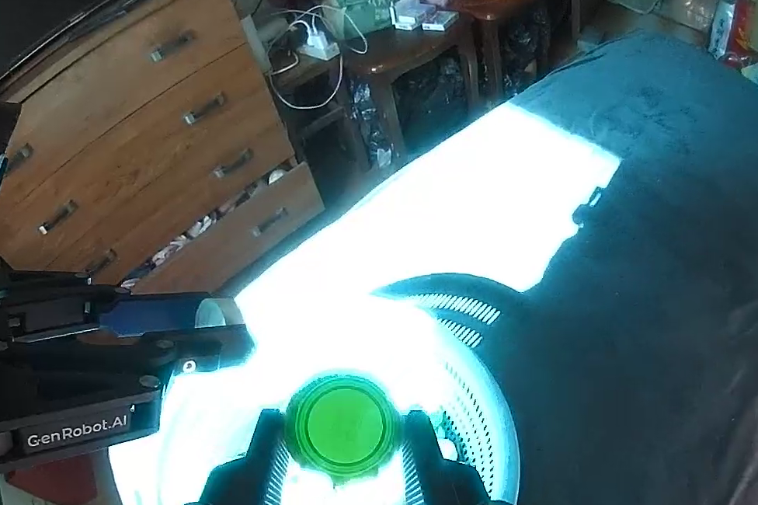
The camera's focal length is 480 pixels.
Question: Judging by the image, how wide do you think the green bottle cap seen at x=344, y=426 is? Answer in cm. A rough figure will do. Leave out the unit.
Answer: 3

